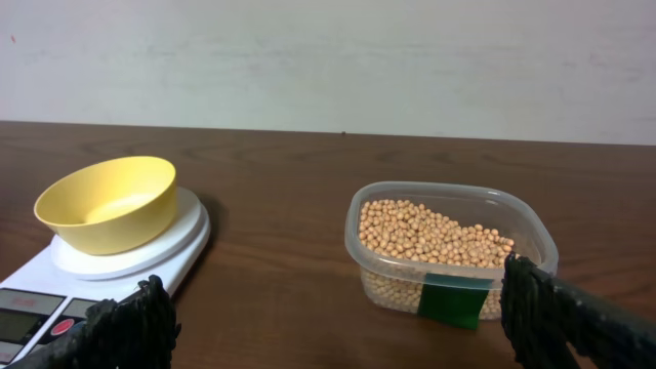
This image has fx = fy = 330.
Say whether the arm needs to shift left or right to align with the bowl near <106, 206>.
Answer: left
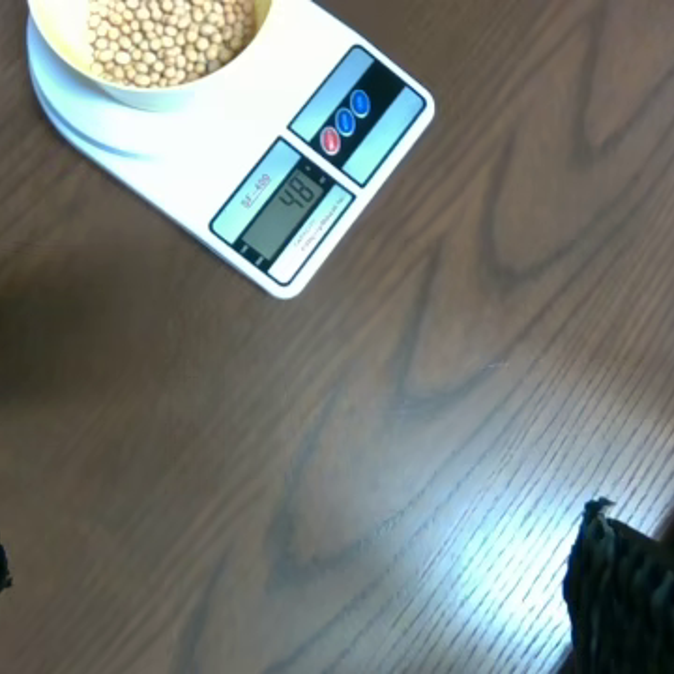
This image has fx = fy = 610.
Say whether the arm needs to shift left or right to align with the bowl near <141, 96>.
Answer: left
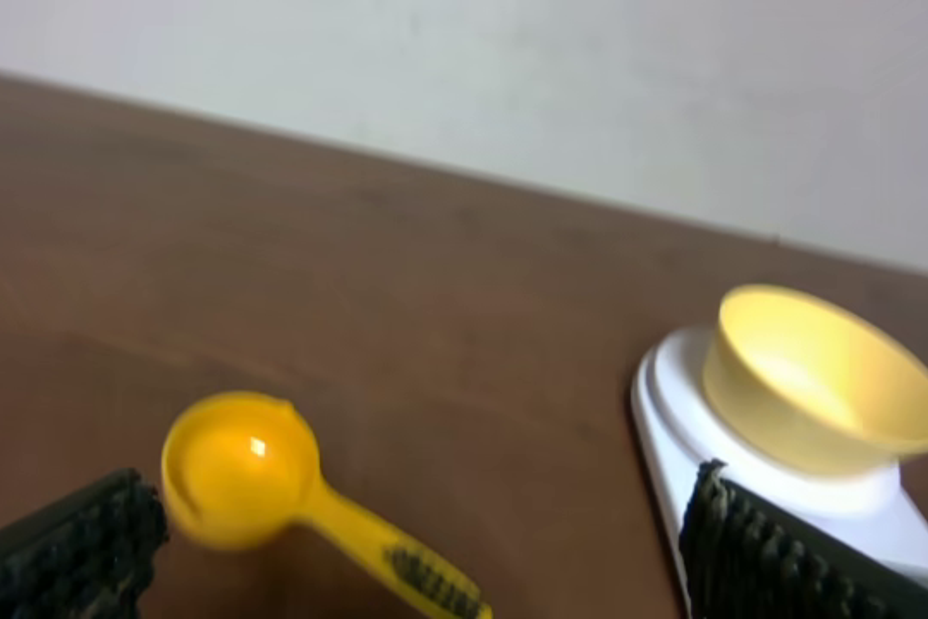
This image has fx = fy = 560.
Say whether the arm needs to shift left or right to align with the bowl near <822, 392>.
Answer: right
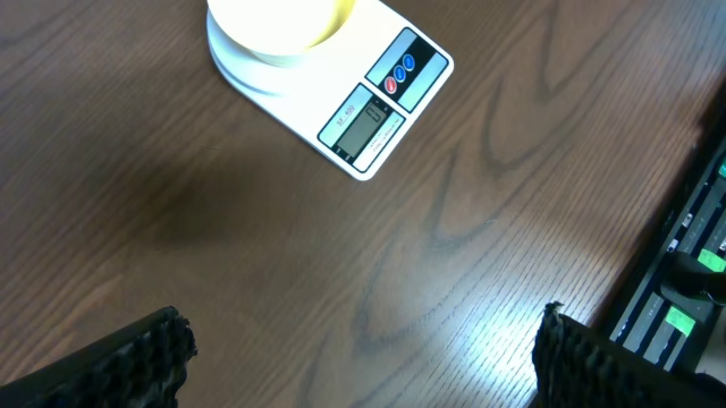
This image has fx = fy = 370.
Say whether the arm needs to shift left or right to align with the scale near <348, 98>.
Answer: left
